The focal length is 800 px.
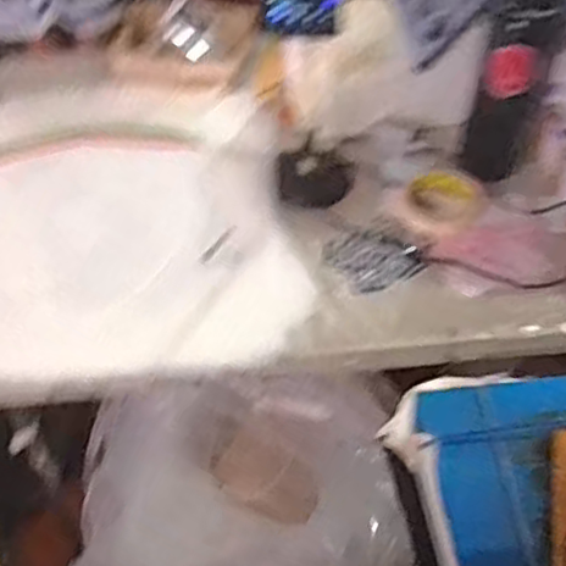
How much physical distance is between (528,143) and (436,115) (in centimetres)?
12.8

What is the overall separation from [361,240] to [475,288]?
15.3cm

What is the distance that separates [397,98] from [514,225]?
0.237m

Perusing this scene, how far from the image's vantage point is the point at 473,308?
907 mm

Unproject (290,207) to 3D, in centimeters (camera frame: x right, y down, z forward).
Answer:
(1.0, -9.2, 103.6)

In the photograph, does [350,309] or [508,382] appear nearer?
[508,382]

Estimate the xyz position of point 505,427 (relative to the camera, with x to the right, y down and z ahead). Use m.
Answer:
(0.166, 0.109, 0.589)

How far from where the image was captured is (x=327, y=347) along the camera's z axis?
886 mm

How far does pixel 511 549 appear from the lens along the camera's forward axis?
0.525m

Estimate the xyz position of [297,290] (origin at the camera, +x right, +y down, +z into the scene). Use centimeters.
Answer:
(1.6, 1.2, 93.3)

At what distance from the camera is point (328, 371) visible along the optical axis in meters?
0.907

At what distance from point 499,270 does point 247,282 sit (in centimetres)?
30.7

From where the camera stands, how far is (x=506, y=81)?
960 millimetres

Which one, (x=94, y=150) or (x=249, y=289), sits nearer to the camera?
(x=249, y=289)

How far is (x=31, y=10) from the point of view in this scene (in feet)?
6.261

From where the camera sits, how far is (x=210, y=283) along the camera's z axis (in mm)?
932

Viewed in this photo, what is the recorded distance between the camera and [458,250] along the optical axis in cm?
99.7

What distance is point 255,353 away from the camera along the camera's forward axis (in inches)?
34.53

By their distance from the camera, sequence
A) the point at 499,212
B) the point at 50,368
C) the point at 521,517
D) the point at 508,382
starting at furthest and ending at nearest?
the point at 499,212, the point at 50,368, the point at 508,382, the point at 521,517

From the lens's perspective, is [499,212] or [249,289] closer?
[249,289]

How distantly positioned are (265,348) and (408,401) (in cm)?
29.7

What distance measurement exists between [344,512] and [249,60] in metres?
0.673

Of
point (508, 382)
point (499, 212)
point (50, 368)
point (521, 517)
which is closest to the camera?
point (521, 517)
